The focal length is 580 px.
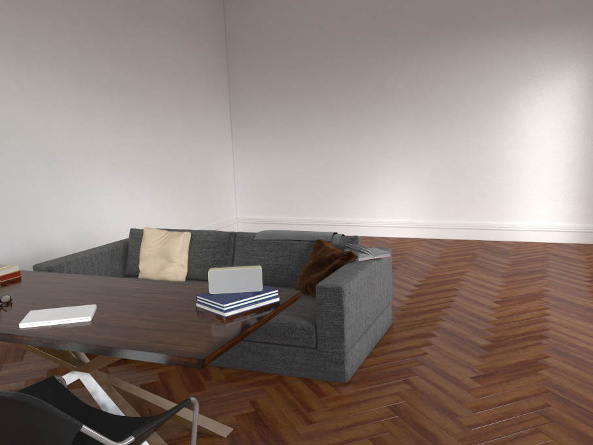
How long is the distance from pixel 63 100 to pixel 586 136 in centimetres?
625

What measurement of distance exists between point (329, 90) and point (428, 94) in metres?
1.46

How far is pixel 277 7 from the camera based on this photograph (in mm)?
8717

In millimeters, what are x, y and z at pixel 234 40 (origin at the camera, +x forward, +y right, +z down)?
(9086, -959, -2821)

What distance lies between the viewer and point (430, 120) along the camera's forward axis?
26.6ft

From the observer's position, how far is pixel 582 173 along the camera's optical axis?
24.4 ft

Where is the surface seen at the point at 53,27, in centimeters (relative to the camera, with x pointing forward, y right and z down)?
(601, -247, -198)

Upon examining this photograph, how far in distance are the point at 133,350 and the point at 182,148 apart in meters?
5.98

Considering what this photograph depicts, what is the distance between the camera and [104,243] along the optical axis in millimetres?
6748

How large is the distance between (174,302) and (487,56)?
20.2 ft

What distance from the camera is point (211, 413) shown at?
342cm

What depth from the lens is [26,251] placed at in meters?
5.75

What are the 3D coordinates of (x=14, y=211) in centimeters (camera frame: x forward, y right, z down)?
(561, -269, -11)

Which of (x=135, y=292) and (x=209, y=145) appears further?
(x=209, y=145)

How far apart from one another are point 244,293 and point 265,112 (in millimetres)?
6450

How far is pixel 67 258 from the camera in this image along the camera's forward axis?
4.83 meters

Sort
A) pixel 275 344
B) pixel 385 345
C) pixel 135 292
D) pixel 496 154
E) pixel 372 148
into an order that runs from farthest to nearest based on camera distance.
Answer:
1. pixel 372 148
2. pixel 496 154
3. pixel 385 345
4. pixel 275 344
5. pixel 135 292

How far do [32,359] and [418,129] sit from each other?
5788 mm

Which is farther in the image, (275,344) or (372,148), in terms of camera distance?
(372,148)

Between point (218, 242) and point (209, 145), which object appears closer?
point (218, 242)

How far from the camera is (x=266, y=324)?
3912 millimetres

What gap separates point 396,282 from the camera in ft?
20.0

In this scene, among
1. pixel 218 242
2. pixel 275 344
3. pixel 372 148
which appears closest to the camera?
pixel 275 344
